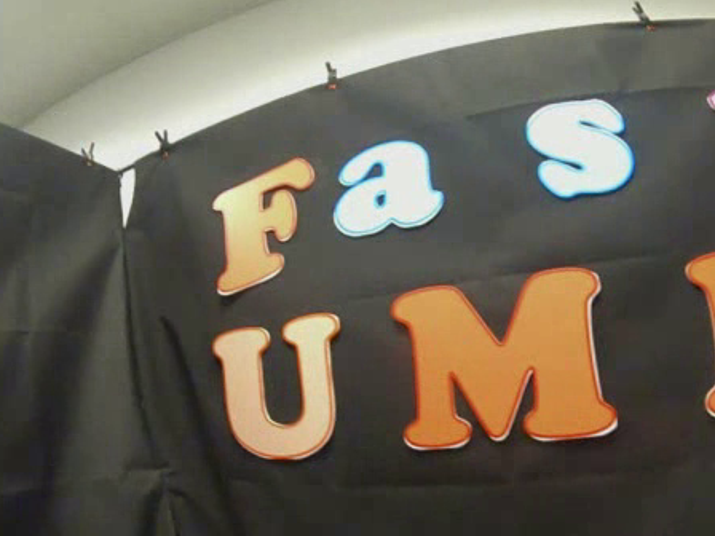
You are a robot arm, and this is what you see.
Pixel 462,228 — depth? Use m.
1.059

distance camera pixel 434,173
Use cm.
113.7

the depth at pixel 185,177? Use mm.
1529

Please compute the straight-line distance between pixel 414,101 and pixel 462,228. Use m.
0.434

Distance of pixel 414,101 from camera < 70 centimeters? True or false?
False

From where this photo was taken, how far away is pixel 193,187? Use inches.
58.8

